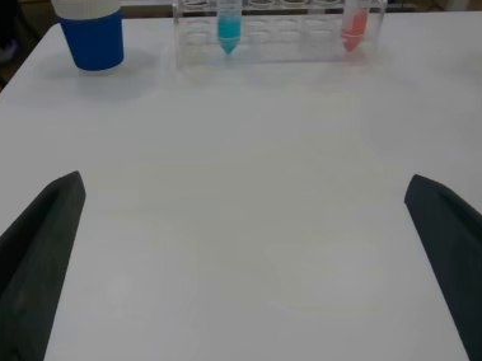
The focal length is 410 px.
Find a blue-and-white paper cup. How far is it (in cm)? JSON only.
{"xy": [90, 26], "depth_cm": 43.9}
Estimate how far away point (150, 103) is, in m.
0.436
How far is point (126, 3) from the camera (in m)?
1.965
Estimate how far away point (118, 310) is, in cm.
25.6
